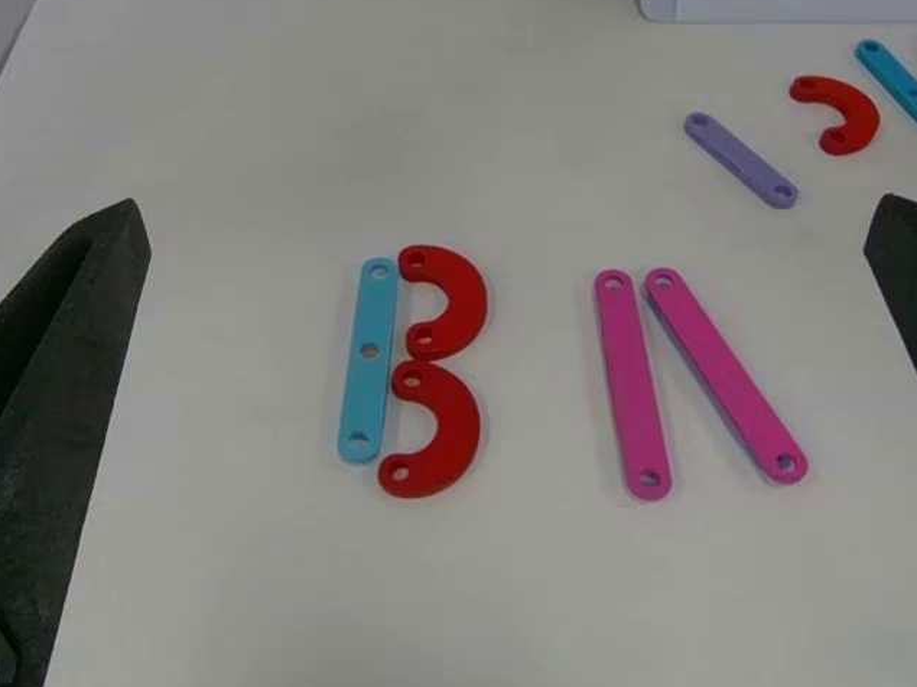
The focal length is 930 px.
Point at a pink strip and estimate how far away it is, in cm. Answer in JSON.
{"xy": [753, 420], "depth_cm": 42.3}
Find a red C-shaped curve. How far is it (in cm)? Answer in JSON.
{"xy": [818, 88], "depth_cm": 58.7}
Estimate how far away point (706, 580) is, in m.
0.387
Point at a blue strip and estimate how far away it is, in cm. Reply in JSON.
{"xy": [374, 315], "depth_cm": 46.7}
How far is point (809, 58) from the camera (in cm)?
61.4
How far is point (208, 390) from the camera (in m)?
0.456
